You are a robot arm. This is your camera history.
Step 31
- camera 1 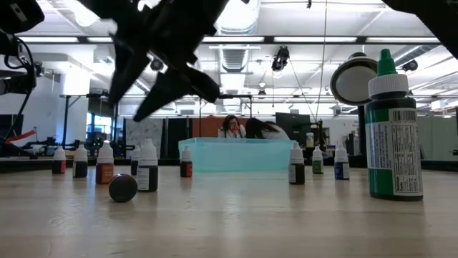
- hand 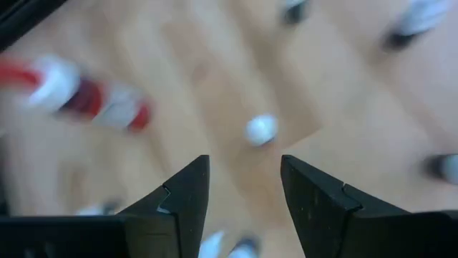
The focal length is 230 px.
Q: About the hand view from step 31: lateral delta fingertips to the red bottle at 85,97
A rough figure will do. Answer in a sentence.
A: For the fingers to line up with the red bottle at 85,97, the hand should shift 10 centimeters left.
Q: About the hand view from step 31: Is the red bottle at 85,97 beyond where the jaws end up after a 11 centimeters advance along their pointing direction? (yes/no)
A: no
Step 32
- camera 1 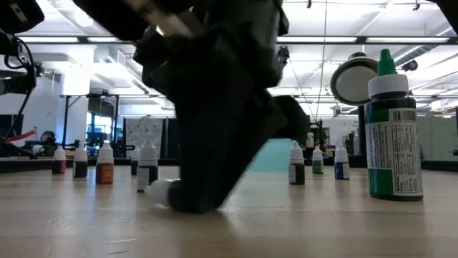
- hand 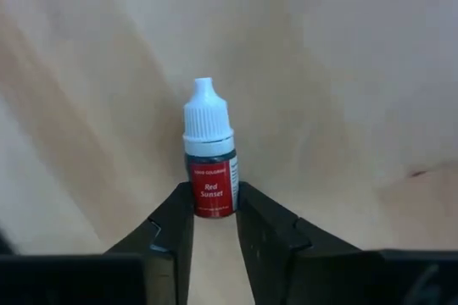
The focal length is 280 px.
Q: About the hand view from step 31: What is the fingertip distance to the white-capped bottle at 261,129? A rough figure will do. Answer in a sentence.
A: The separation between the fingertips and the white-capped bottle at 261,129 measures 5 centimeters.
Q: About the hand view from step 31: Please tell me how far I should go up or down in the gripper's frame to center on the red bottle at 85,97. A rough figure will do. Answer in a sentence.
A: In tool coordinates, the vertical delta from the gripper's pointing axis to the red bottle at 85,97 is 2 centimeters up.
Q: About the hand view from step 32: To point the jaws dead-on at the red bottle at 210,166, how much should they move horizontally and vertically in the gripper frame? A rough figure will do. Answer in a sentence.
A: The in-plane displacement between the gripper axis and the red bottle at 210,166 amounts to 0 centimeters left and 2 centimeters up.
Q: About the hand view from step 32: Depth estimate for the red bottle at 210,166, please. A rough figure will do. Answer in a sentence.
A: In camera coordinates, the red bottle at 210,166 has a depth of 9 centimeters.
